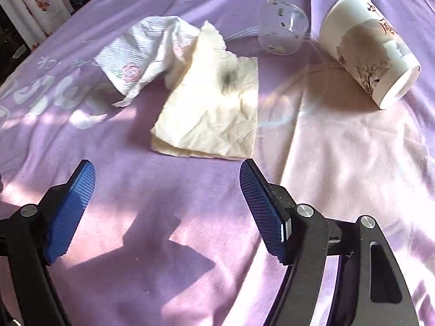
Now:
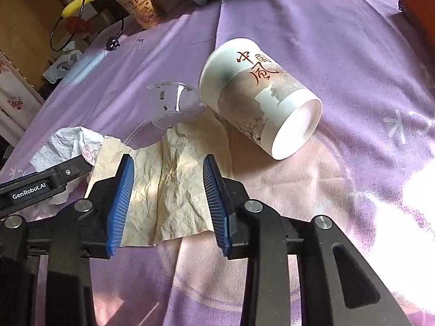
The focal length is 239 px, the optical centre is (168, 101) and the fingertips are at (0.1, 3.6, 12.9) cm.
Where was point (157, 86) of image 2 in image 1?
[274, 3]
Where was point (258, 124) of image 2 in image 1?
[382, 67]
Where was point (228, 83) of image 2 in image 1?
[359, 23]
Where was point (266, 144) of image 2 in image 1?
[382, 87]
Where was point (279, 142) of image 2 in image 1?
[391, 91]
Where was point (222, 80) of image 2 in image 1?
[354, 19]
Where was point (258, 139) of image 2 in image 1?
[375, 81]
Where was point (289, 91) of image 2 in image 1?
[407, 52]
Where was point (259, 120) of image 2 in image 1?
[384, 64]
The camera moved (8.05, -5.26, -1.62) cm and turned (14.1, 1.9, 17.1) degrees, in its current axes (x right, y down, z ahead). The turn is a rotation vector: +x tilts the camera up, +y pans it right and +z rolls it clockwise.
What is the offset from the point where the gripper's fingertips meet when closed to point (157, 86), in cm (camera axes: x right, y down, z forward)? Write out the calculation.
In image 1: (274, 3)
Lens distortion: too large to triangulate
Depth by eye ~ 23.5 cm
Right of the camera = (x - centre x) * depth / focal length = (157 - 168) * 23.5 / 239 = -1.1 cm
Down from the camera = (y - centre y) * depth / focal length = (86 - 101) * 23.5 / 239 = -1.5 cm
From the fingertips = (right, down, depth) - fingertips = (-1.1, -1.5, 23.5) - (0.1, 3.6, 12.9) = (-1.2, -5.1, 10.6) cm
If I closed now, would that point be between the fingertips? no
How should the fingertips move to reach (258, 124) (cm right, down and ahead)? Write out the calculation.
In image 1: (382, 67)
Lens distortion: too large to triangulate
Depth by eye ~ 14.6 cm
Right of the camera ~ 5.8 cm
Down from the camera ~ 1.5 cm
From the fingertips = (right, down, depth) - fingertips = (5.8, 1.5, 14.6) - (0.1, 3.6, 12.9) = (5.7, -2.1, 1.7) cm
If I closed now, would that point be between the fingertips? no
